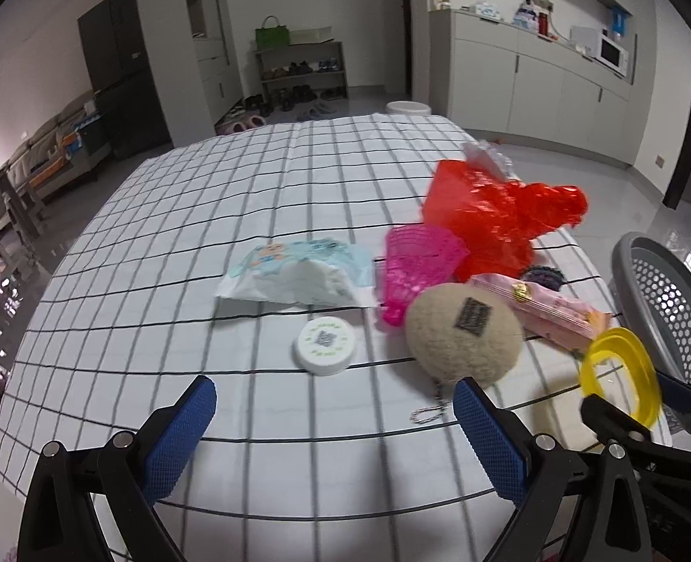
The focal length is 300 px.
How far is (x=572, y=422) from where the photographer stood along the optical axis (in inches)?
5.33

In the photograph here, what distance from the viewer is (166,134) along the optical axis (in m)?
2.083

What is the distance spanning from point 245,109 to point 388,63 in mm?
1479

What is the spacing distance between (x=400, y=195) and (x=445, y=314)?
0.195 meters

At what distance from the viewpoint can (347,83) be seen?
2348 mm

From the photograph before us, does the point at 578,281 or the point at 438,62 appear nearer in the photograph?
the point at 578,281

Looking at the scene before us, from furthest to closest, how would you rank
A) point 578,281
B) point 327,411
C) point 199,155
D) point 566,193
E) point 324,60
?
point 324,60 > point 199,155 > point 578,281 > point 566,193 > point 327,411

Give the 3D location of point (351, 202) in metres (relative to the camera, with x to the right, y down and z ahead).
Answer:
(0.006, -0.084, 0.308)

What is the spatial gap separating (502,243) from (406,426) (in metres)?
0.142

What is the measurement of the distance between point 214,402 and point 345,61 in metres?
2.912

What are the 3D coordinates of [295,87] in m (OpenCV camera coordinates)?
(-0.460, -1.862, 2.354)

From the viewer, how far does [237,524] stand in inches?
4.35

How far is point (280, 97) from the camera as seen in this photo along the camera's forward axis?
235.0 cm

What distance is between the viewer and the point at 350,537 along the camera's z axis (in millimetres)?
107

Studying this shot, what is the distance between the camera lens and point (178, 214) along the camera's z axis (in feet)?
1.078

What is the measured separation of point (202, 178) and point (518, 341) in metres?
0.447

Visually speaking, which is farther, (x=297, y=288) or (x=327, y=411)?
(x=297, y=288)

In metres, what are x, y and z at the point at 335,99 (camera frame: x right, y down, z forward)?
(-0.084, -1.716, 2.411)

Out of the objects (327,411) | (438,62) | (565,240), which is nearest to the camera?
(327,411)

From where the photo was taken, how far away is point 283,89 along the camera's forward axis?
2.379 meters

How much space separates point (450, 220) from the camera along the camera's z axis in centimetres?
19.8

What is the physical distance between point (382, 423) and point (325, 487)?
0.163 ft

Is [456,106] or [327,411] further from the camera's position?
[456,106]
